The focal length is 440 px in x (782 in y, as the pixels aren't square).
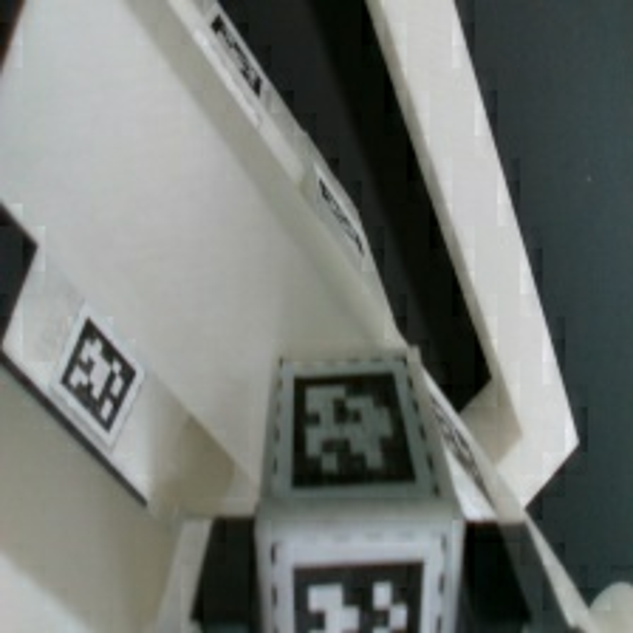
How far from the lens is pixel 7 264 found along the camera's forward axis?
183 millimetres

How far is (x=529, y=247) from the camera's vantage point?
0.20 meters

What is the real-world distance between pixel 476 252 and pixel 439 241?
3.1 centimetres

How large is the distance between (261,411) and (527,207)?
148 mm

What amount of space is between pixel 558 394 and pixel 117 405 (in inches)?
7.01

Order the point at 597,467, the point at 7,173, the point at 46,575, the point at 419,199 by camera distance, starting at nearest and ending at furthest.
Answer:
the point at 7,173, the point at 46,575, the point at 419,199, the point at 597,467

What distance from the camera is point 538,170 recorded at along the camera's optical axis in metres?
0.20

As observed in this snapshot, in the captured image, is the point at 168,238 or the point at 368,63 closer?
the point at 168,238

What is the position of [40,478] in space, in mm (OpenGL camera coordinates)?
(-76, -25, -121)

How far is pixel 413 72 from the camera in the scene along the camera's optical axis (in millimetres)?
152

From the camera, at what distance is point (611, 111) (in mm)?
194

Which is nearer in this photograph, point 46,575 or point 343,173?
point 46,575

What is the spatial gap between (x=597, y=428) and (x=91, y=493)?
232mm

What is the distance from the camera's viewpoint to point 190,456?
0.17 meters

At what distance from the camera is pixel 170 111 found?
8.8 centimetres

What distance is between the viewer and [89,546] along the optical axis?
0.395 ft

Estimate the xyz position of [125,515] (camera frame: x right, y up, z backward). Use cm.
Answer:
(-5.8, -3.4, -13.4)

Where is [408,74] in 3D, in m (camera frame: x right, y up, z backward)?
(0.030, 0.045, -0.152)

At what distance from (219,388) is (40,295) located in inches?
3.93

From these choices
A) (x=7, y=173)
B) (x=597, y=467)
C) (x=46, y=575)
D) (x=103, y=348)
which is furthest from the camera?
(x=597, y=467)

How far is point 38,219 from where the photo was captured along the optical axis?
0.297 ft

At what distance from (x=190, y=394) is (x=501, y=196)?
12.0 centimetres

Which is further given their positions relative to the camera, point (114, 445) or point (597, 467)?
point (597, 467)
